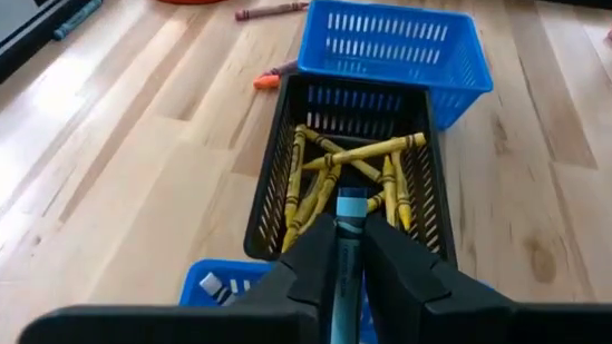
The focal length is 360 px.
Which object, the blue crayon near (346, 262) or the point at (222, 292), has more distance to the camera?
The point at (222, 292).
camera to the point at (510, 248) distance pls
25.3 cm.
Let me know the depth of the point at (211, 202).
27.0 cm.
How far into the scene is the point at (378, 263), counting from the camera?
8.3 cm.
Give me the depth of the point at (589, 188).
28.8 cm.
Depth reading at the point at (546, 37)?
42.7 cm.
